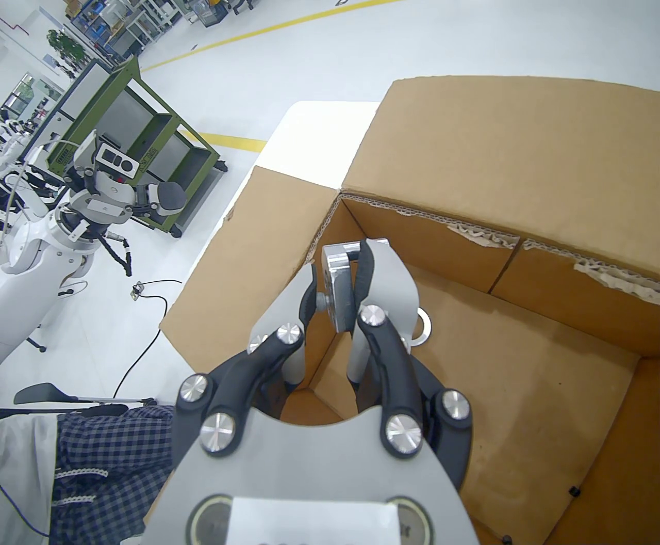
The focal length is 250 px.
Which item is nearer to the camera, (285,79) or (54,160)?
(54,160)

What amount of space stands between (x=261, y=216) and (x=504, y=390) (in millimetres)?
317

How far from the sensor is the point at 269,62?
2.150m

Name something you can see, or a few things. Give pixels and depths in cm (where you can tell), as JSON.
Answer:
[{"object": "small silver metal block", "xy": [336, 296], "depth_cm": 12.3}, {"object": "white ring", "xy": [421, 330]}, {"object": "box floor", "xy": [515, 370], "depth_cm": 24.6}]

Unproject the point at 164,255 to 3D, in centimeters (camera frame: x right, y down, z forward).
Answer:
(-110.7, -5.0, 173.2)

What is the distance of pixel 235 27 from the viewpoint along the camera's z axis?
2.929 m

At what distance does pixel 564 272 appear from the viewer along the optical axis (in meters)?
0.156

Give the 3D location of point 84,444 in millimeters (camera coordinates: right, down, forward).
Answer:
(-593, 457, 563)

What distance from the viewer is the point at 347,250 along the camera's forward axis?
0.423ft

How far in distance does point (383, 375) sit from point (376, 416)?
12mm

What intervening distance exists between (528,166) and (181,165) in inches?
79.52

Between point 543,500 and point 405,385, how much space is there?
0.995 feet

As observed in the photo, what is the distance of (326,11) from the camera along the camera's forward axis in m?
2.051

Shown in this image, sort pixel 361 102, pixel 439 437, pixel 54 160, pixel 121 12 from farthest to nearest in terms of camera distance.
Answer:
pixel 121 12, pixel 54 160, pixel 361 102, pixel 439 437

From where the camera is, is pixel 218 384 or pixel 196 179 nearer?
pixel 218 384

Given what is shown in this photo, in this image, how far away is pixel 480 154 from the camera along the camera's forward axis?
17.0 centimetres

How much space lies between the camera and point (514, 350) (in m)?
0.252

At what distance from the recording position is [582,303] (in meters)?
0.180
